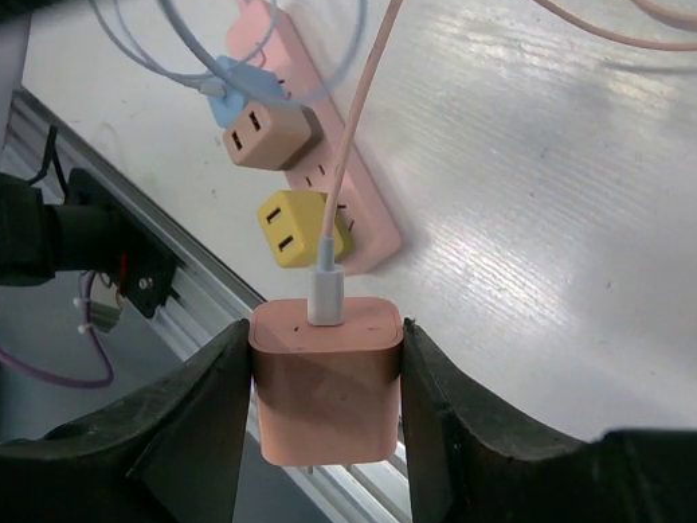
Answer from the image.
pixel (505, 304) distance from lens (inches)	11.5
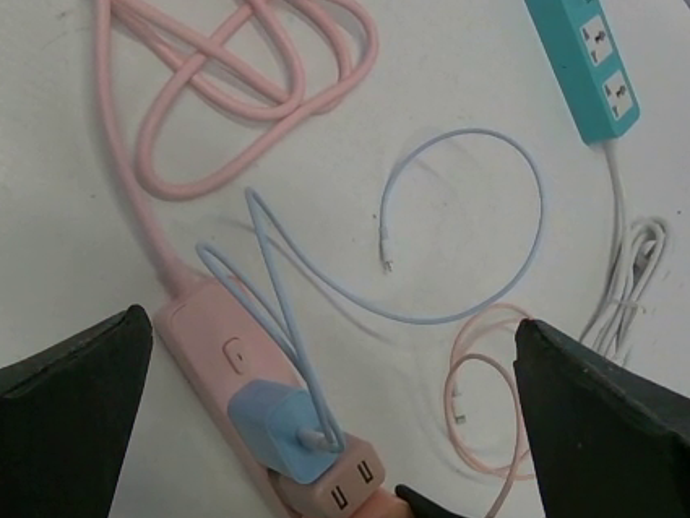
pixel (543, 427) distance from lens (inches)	5.0
